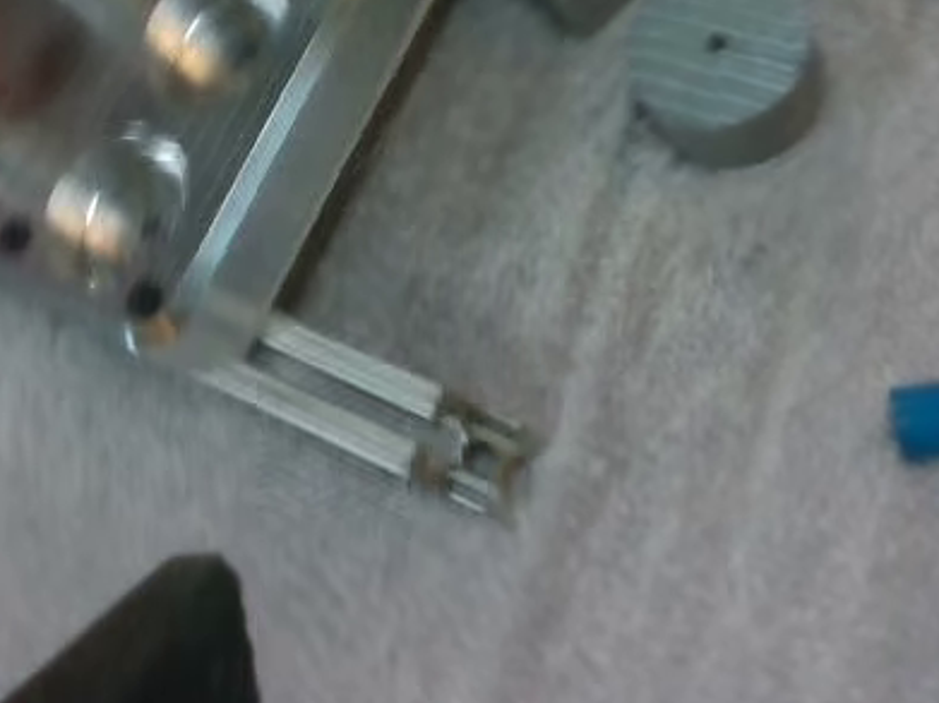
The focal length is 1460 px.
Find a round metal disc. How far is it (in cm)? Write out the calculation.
Location: (721, 46)
Opposite edges: (632, 82), (813, 45)
Apparent size = sqrt((813 - 632)^2 + (82 - 45)^2) = 185 px
Real size: about 4.8 cm
Depth = focal length * real size / apparent size = 1460 * 4.8 / 185 = 37.9 cm
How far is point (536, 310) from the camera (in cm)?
39.8
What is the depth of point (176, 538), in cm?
40.6
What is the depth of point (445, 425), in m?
0.374
